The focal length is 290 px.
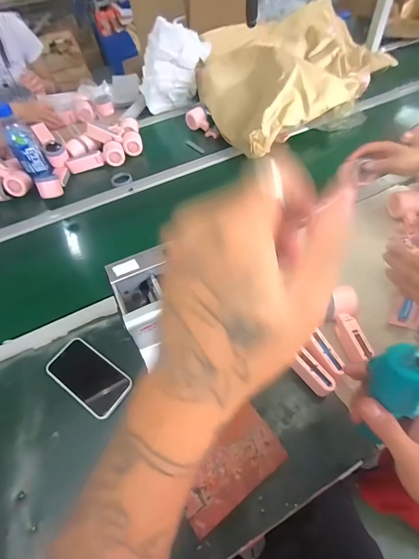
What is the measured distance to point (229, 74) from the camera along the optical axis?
84.3 cm

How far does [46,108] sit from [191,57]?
526mm

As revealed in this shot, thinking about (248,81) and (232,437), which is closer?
(232,437)

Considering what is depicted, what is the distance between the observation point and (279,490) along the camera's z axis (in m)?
0.394

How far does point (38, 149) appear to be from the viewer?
79.1 cm

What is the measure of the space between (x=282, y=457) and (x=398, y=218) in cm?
56.6

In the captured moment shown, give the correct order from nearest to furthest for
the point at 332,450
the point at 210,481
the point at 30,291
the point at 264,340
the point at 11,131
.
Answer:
the point at 264,340 < the point at 210,481 < the point at 332,450 < the point at 11,131 < the point at 30,291

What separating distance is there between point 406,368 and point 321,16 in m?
1.505

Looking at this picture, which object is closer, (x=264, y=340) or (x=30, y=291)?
(x=264, y=340)

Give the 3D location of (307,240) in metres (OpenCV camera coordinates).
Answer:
(0.051, -0.020, 0.153)

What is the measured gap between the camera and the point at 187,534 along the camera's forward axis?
0.369 meters

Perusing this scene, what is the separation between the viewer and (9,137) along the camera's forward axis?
2.467 feet

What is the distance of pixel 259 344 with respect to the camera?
0.137 m

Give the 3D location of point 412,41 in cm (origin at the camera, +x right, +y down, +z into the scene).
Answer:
(92.2, -107.8, 132.7)

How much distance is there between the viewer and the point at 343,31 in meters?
1.221

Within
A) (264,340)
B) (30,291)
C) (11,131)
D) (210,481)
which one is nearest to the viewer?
(264,340)

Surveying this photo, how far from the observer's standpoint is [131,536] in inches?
5.89

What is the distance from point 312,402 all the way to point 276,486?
0.128 metres

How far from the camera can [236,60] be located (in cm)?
87.8

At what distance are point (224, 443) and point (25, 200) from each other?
33.43 inches

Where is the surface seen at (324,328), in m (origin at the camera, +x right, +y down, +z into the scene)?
(0.204, 0.087, 0.520)

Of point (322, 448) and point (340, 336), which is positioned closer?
point (322, 448)

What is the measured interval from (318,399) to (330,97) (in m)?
0.833
